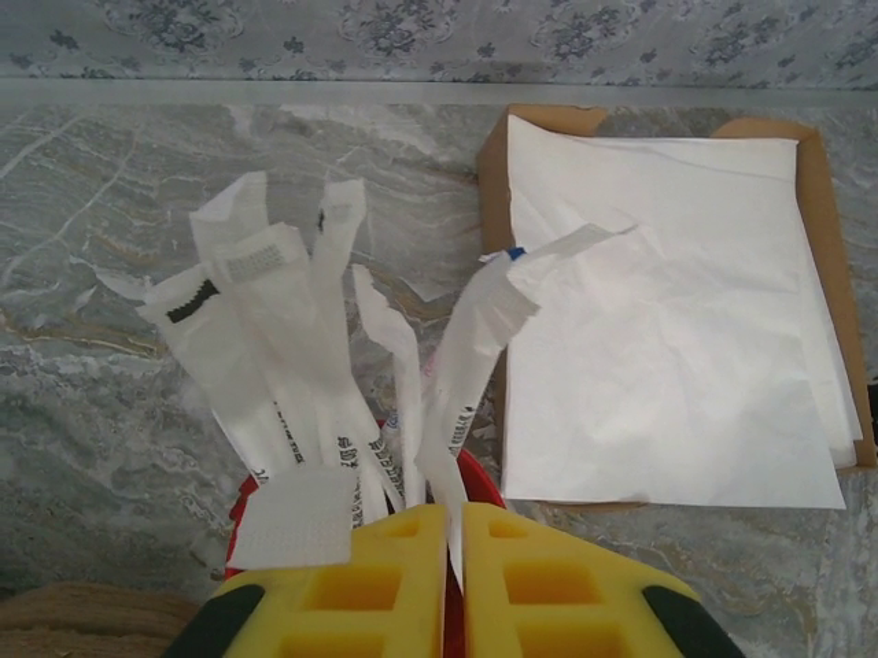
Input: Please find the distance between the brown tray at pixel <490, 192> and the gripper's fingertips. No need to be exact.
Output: 25 cm.
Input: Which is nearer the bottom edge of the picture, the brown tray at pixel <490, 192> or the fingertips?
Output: The fingertips.
